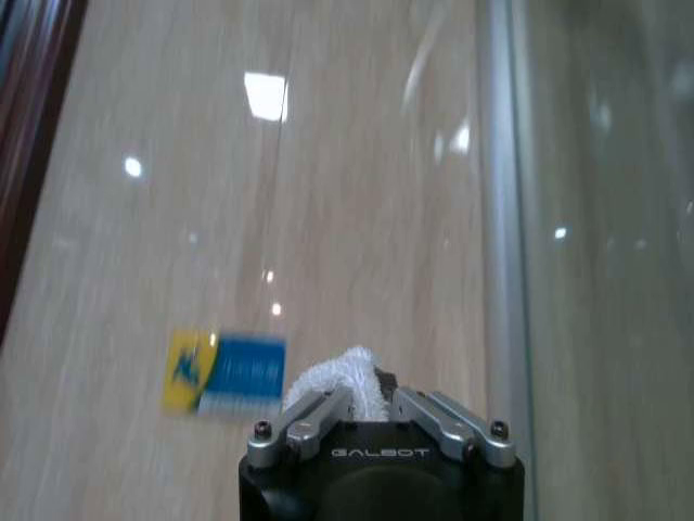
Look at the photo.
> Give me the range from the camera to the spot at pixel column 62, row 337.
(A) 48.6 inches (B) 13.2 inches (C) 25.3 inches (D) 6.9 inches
B
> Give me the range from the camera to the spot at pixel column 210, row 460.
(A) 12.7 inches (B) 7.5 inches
A
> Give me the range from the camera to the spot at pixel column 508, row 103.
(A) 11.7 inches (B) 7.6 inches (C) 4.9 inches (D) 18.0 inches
D
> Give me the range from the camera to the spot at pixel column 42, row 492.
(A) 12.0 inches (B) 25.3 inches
A
